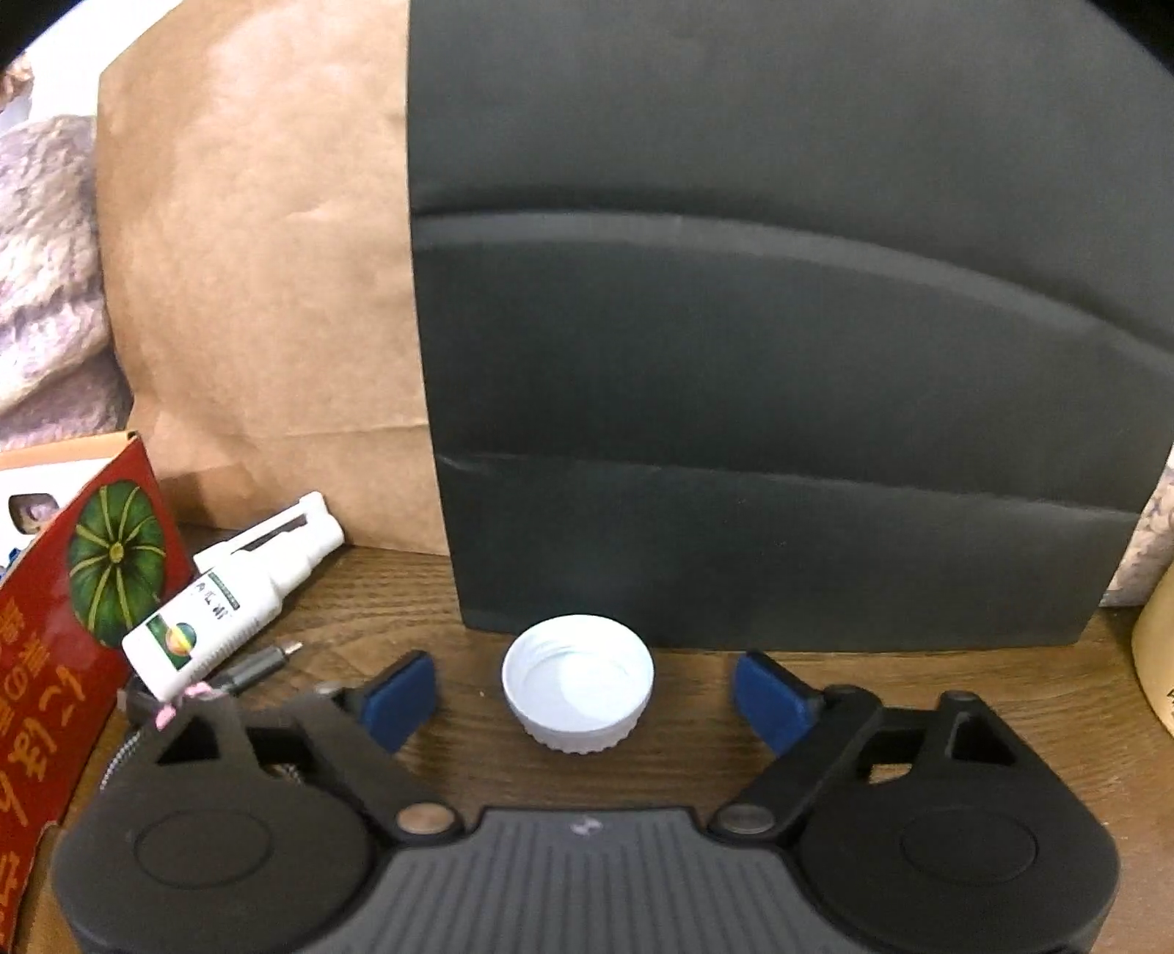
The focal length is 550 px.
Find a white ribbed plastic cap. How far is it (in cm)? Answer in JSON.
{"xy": [577, 677], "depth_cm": 14.9}
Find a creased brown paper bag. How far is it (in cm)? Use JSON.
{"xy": [254, 137], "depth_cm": 13.3}
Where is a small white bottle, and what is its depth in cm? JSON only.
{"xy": [234, 601], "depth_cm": 16.0}
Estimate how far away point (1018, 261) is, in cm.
9.8
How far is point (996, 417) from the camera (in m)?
0.123
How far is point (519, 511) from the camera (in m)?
0.158
